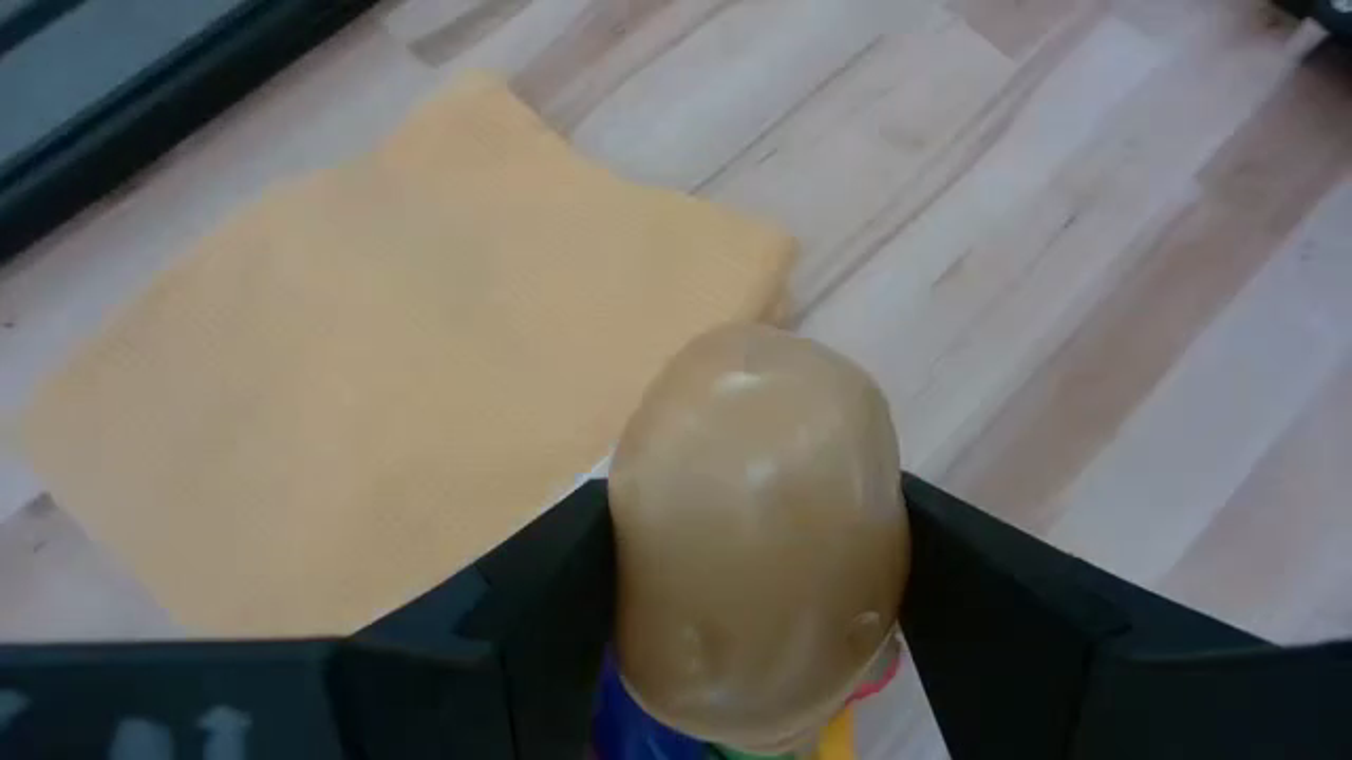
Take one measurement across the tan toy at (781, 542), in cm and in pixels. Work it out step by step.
Real size ≈ 4.0 cm
Opposite edges: (615, 542), (909, 542)
Apparent size = 909 - 615 = 294 px
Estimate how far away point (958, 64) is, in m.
0.304
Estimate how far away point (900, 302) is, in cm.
27.2
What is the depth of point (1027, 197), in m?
0.285
